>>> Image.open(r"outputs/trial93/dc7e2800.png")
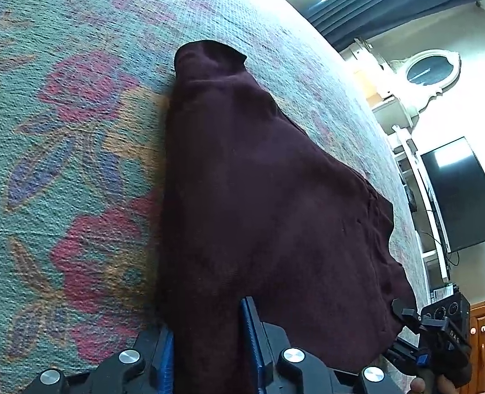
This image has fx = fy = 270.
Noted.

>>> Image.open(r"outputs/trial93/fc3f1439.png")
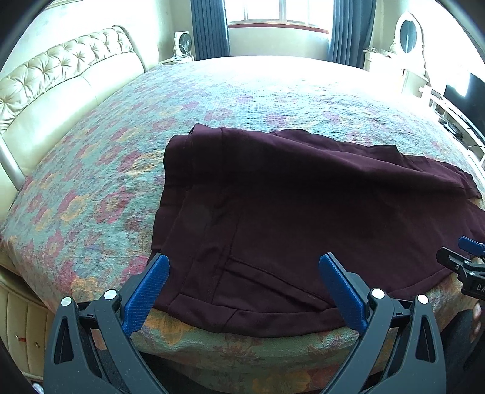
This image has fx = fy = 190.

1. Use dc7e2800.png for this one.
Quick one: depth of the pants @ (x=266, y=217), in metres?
0.150 m
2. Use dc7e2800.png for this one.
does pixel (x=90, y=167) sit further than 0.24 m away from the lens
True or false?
false
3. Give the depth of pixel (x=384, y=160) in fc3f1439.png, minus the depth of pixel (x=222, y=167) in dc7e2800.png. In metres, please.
0.130 m
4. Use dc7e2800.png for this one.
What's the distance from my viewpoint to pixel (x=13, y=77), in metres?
0.087 m
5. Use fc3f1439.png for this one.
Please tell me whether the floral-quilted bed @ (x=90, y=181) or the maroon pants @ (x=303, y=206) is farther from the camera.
the floral-quilted bed
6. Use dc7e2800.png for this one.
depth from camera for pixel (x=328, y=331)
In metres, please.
0.159 m
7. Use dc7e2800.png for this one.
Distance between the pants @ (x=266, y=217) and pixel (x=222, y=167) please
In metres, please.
0.039 m
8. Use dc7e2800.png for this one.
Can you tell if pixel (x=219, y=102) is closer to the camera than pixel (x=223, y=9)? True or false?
true
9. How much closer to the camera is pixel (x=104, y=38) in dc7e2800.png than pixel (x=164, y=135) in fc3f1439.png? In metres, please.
0.208 m
